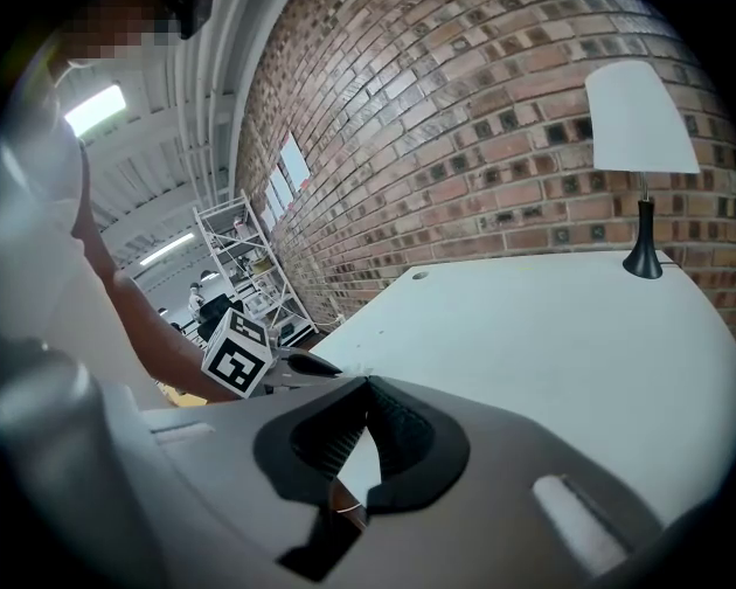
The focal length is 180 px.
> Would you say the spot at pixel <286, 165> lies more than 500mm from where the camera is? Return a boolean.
True
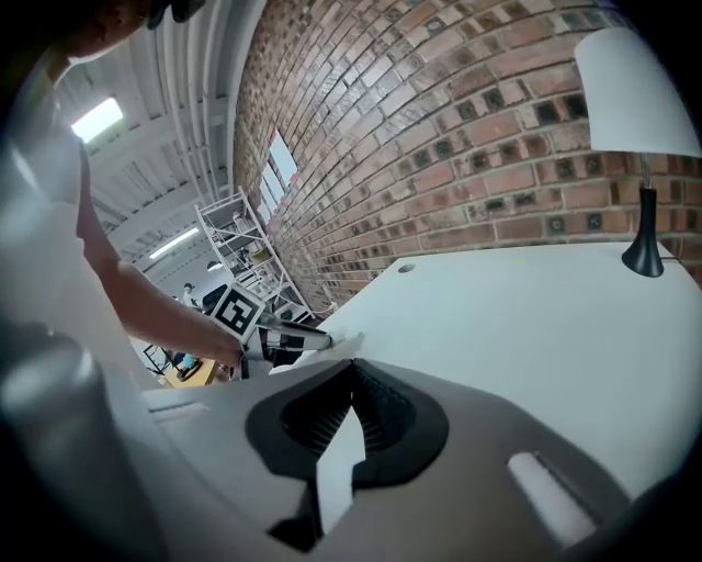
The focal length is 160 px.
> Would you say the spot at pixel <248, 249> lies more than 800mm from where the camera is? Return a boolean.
True
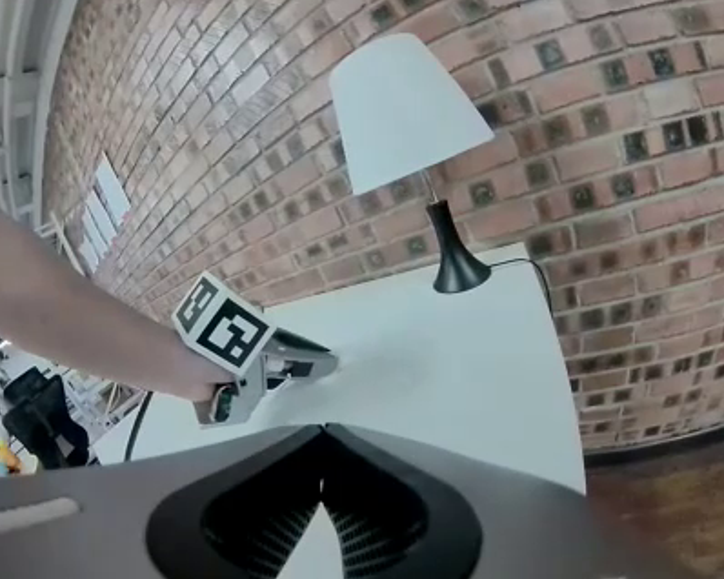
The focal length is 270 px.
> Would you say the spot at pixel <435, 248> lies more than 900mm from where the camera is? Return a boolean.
False
